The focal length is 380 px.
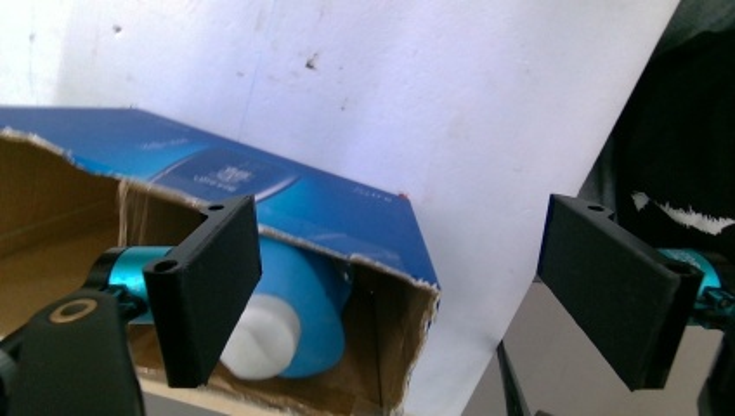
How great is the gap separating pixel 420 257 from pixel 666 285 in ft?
0.470

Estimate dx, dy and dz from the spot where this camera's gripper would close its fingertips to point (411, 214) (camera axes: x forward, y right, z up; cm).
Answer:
(17.9, 2.4, 0.3)

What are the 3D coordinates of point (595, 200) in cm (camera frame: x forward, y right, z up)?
(45.6, 27.8, 1.0)

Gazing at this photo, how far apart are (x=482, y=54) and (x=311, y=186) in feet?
0.578

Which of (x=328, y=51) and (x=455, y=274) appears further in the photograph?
(x=455, y=274)

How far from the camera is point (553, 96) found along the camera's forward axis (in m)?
0.314

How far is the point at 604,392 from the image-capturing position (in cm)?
121.4

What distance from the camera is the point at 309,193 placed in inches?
9.77

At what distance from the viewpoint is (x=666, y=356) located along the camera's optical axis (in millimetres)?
69

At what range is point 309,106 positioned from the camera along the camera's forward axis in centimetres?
31.6

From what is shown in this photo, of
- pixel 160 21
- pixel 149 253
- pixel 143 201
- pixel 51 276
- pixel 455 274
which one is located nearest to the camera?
pixel 149 253

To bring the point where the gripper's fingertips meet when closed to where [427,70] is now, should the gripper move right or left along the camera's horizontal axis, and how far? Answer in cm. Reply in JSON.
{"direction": "right", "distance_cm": 3.9}

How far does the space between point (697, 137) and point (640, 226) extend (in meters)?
0.112

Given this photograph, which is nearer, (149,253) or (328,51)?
(149,253)

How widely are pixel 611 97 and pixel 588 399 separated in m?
1.274

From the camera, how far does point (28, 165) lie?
9.57 inches

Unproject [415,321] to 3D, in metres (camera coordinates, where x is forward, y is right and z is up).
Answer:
(0.206, 0.026, -0.062)

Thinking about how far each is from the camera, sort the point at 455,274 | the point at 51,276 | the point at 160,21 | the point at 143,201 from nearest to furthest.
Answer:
the point at 143,201, the point at 51,276, the point at 160,21, the point at 455,274

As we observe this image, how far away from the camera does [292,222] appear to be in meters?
0.186

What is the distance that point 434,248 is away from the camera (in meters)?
0.355

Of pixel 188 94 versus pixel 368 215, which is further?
pixel 188 94

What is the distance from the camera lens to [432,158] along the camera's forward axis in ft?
1.081

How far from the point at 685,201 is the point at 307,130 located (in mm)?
382

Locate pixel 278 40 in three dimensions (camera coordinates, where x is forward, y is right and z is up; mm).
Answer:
(301, -72, 135)

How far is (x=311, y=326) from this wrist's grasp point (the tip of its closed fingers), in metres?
0.085

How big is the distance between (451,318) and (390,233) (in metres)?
0.191

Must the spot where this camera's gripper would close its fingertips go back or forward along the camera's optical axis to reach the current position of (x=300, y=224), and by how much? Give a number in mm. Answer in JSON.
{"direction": "forward", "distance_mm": 74}
